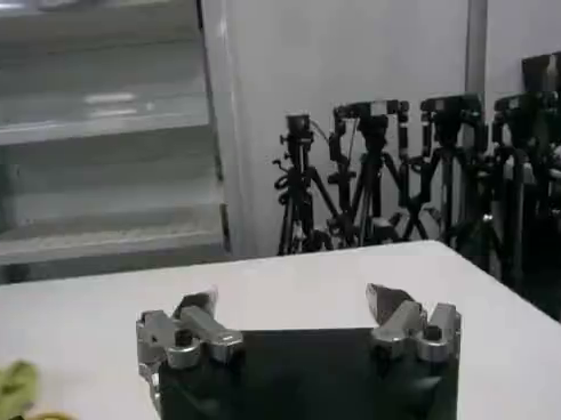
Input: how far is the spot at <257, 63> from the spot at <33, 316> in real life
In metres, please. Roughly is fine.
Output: 1.34 m
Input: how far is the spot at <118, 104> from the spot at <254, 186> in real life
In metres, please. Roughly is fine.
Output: 0.64 m
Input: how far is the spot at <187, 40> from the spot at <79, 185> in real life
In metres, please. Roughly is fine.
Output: 0.71 m
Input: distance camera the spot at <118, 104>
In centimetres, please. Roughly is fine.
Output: 150 cm
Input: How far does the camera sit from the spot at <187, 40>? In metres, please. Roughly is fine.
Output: 1.48 m
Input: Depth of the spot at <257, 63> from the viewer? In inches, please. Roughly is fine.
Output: 64 in
